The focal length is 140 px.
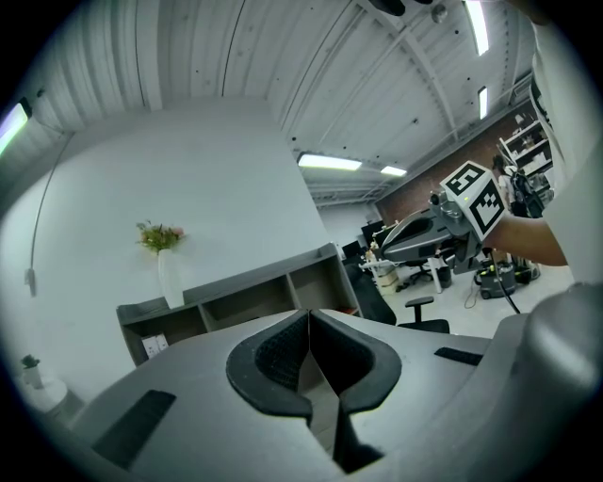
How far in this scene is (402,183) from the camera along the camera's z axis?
4169 mm

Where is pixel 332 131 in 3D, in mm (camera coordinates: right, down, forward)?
(425, -1662, 1853)

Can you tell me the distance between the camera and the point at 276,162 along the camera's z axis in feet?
2.808

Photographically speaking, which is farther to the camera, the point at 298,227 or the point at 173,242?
the point at 298,227

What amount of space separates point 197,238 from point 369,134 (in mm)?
2953

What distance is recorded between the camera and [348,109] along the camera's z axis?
59.30 inches

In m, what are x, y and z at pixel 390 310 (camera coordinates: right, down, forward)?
(0.772, 0.633, 1.088)

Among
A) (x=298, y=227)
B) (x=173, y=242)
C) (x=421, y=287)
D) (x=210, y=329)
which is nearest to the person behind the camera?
(x=210, y=329)

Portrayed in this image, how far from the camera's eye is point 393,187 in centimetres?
449.5

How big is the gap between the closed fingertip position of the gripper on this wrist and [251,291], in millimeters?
541

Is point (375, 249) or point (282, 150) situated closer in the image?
point (282, 150)

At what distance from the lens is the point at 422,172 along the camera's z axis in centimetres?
357.5

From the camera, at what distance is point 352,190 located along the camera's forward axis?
394.9 centimetres

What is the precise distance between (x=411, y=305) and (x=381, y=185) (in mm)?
4457

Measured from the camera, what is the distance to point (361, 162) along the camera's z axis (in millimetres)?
2146

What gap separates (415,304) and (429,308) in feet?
4.059

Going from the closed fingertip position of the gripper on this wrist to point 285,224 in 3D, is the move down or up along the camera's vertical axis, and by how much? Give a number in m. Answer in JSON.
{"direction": "up", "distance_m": 0.134}

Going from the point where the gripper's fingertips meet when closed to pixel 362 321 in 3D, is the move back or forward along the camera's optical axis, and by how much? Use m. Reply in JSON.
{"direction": "back", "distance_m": 0.029}

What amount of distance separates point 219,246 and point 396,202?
18.299 ft

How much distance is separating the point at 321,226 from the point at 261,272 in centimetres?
43.9

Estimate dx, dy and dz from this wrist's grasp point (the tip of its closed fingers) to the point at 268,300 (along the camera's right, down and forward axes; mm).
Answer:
(-162, 215, 477)

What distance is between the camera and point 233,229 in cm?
62.1

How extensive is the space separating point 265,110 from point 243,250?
131.2cm

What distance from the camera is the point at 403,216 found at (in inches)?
172.60

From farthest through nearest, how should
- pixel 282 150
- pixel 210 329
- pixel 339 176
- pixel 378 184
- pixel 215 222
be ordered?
pixel 378 184
pixel 339 176
pixel 282 150
pixel 215 222
pixel 210 329

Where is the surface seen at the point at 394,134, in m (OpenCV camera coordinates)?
(1.794, -2.112, 2.176)

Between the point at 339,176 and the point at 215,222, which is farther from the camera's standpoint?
the point at 339,176
